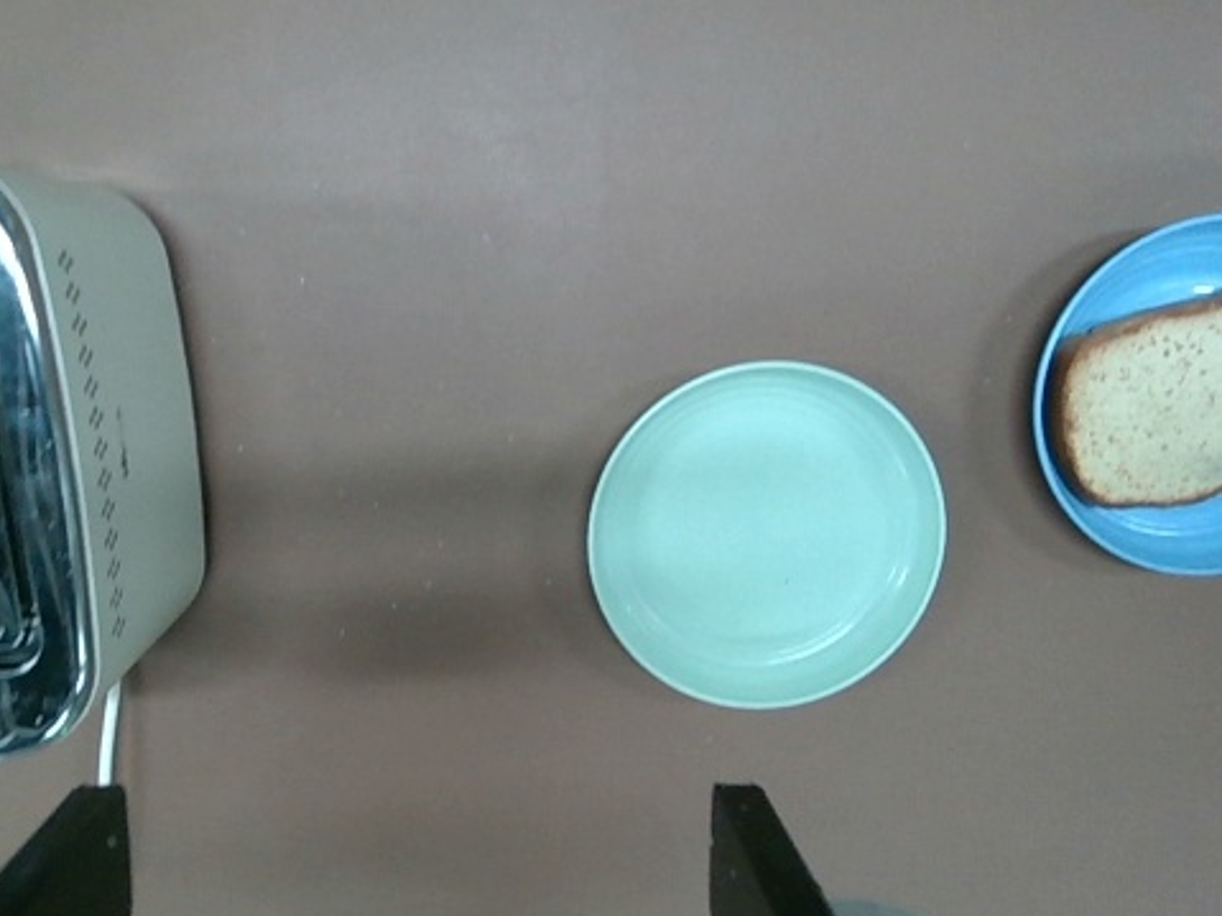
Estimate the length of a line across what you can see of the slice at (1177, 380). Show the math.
Real size ≈ 10.8 cm
Opposite edges: (1160, 310), (1206, 496)
Size in pixels = sqrt((1206 - 1160)^2 + (496 - 310)^2) = 192 px
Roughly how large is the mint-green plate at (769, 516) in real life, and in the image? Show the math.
Real size ≈ 19.9 cm
Opposite edges: (590, 535), (945, 535)
Size in pixels = 945 - 590 = 355 px
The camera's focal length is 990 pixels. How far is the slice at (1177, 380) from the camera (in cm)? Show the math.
Depth = focal length * real size / size in pixels = 990 * 10.8 / 192 = 55.7 cm
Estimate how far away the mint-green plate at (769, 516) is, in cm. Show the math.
Depth = focal length * real size / size in pixels = 990 * 19.9 / 355 = 55.5 cm
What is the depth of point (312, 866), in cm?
60.9
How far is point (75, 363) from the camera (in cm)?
40.3
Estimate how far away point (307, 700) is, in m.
0.59
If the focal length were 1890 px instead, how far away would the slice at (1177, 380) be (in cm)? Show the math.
Depth = focal length * real size / size in pixels = 1890 * 10.8 / 192 = 106.3 cm
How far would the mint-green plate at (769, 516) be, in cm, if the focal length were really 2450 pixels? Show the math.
Depth = focal length * real size / size in pixels = 2450 * 19.9 / 355 = 137.3 cm
